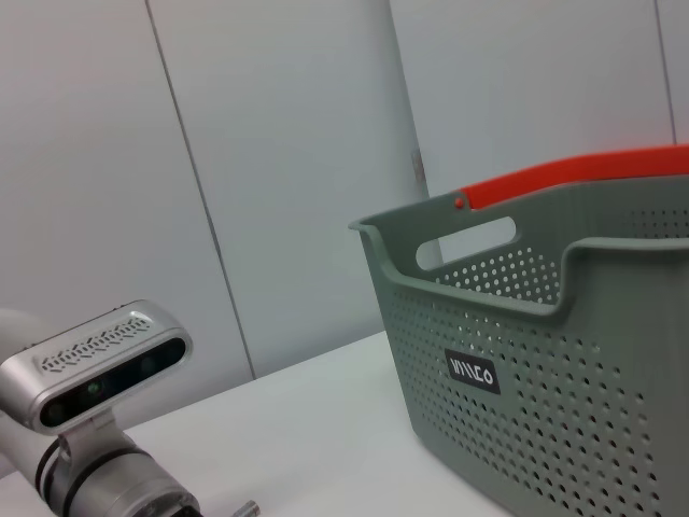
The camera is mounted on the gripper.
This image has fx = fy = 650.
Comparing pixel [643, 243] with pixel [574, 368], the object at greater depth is pixel [574, 368].
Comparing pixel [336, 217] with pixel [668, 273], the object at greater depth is pixel [336, 217].
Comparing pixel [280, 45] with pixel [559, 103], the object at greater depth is pixel [280, 45].
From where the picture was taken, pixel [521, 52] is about 68.9 cm away.
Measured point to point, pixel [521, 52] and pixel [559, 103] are 7.3 cm apart.
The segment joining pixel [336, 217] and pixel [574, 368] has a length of 60.7 cm.
